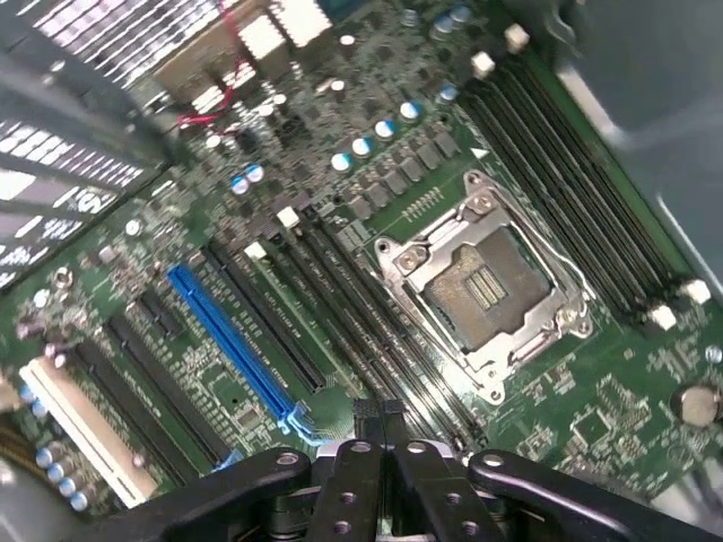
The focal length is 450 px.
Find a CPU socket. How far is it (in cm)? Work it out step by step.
Pixel: (490, 290)
Edges: (427, 336), (541, 235)
Span in pixels = sqrt((541 - 427)**2 + (336 - 235)**2) = 152 px
Actual span ~ 7.5 cm
Depth = focal length * actual span / span in pixels = 450 * 7.5 / 152 = 22.2 cm
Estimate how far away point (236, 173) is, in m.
0.22
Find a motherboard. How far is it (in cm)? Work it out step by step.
Pixel: (404, 223)
Edges: (45, 262), (674, 244)
Span in pixels = sqrt((674 - 45)**2 + (262 - 244)**2) = 629 px
Actual span ~ 31.7 cm
Depth = focal length * actual span / span in pixels = 450 * 31.7 / 629 = 22.7 cm
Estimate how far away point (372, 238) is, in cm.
22.2
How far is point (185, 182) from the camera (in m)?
0.22
